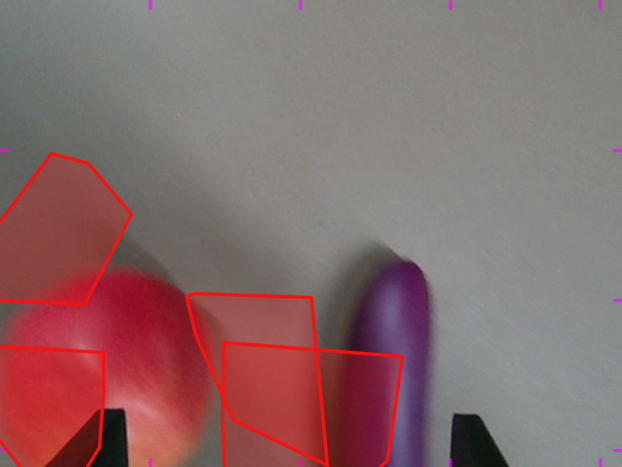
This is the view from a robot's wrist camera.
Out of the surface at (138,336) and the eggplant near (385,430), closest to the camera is the surface at (138,336).
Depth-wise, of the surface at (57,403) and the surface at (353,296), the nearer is the surface at (57,403).
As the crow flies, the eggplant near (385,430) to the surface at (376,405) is 11 millimetres.
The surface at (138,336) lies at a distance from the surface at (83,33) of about 131 millimetres.
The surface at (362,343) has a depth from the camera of 223 millimetres.
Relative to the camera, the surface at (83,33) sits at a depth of 228 millimetres.
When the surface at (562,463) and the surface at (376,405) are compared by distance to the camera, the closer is the surface at (376,405).
